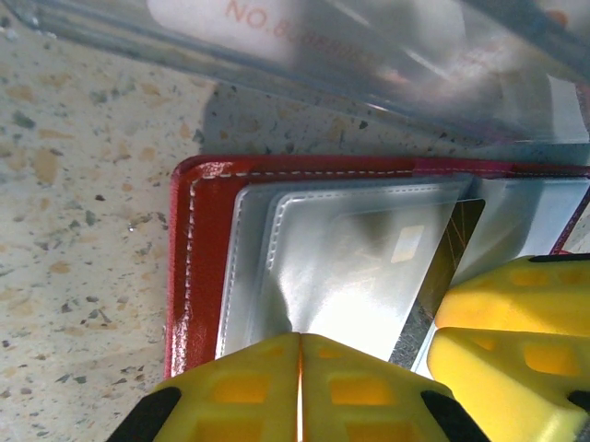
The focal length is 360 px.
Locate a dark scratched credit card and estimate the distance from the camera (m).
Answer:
(458, 241), 0.106 m

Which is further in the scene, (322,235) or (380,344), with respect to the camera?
(380,344)

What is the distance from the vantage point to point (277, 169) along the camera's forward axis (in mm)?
71

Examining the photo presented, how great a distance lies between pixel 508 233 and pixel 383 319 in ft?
0.177

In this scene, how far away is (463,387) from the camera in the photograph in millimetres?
95

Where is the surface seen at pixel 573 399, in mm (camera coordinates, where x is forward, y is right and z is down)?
(74, 58, 37)

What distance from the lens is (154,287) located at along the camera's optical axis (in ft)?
0.252

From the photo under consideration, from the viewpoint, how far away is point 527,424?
0.079m

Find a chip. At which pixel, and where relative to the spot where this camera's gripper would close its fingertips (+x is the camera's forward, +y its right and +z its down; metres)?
(406, 244), offset (0.001, 0.028, -0.028)

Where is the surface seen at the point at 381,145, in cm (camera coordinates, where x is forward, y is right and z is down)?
(8.6, 2.1, -1.8)

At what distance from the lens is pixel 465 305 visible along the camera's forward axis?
11.9 cm

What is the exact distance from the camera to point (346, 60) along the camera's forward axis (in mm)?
70

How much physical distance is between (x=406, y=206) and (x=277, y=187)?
0.035 m

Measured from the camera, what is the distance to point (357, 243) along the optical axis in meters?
0.085

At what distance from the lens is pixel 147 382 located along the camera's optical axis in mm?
90

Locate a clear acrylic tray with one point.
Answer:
(369,55)

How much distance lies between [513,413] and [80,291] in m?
0.098

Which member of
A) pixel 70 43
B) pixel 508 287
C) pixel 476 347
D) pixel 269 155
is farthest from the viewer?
pixel 508 287

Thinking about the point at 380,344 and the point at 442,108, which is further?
the point at 380,344

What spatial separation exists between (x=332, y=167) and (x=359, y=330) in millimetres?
52
